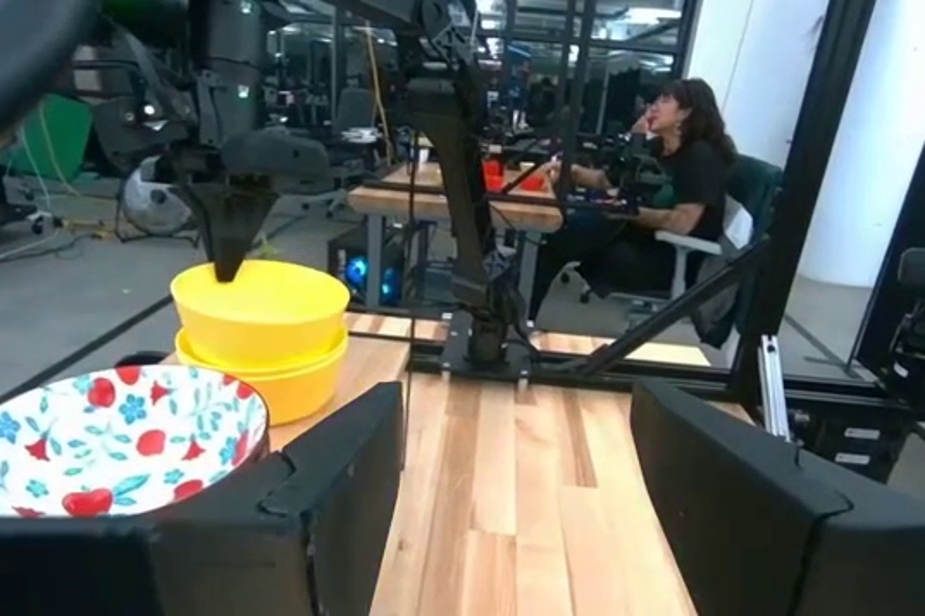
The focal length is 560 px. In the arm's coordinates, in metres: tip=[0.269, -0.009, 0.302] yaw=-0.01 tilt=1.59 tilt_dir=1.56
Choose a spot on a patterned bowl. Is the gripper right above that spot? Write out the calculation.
Patterned bowl: at (114, 441)
Where the gripper would land: below the picture
Offset right in the picture ≈ -0.188 m
Offset up in the picture ≈ 0.147 m
Picture right, in the arm's axes = (cos(yaw), sin(yaw)) = (cos(-0.01), sin(-0.01)) = (1.000, -0.010)
Picture up, in the arm's axes = (-sin(yaw), cos(yaw)) = (0.010, 1.000)
Move = offset right × picture right + offset up × picture up = -0.188 × (1.000, -0.010) + 0.147 × (0.010, 1.000) = (-0.187, 0.149) m
New position = tip + move = (0.269, -0.009) + (-0.187, 0.149) = (0.082, 0.140) m
Length of the move = √((-0.187)² + 0.149²) = 0.239 m
Lined up (within 0.02 m)? 0.239 ≥ 0.02, so no
